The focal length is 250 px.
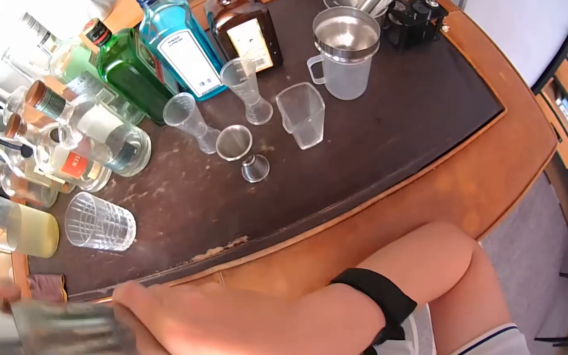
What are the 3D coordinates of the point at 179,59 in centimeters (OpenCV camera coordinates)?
(-14.1, -16.4, 30.3)

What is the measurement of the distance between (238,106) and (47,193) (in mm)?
492

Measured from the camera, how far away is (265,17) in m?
0.301

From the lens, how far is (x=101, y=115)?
0.403 meters

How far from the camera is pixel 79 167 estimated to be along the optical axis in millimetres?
327

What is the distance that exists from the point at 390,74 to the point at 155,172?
1.388 feet

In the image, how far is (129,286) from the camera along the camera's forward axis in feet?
0.420

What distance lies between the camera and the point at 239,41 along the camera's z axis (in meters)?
0.317

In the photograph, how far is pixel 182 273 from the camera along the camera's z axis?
0.323m

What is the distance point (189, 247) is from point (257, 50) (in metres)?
0.307

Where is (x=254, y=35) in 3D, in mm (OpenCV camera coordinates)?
(-36, -201, 318)

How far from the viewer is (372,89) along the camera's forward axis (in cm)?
36.2

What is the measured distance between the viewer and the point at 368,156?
345 millimetres

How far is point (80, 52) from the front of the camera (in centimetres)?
25.2

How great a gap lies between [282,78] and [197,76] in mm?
140

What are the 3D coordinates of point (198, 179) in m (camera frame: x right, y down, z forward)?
(-0.128, 0.004, 0.368)
